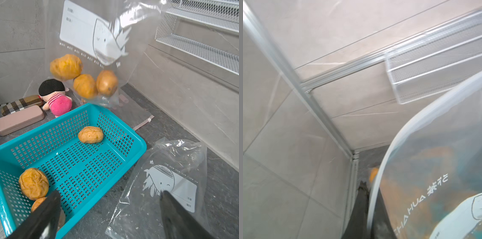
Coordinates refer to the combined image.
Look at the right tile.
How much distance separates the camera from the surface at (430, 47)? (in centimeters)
Maybe 43.1 centimeters.
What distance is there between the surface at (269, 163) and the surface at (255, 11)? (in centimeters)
Around 42.0 centimeters.
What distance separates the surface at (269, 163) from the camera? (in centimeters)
41.7 centimeters from the camera.
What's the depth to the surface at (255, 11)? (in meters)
The camera is 0.425 meters from the surface at (255, 11).
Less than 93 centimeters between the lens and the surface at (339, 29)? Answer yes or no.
Yes.
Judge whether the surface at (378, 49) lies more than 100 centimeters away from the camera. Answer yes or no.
No.
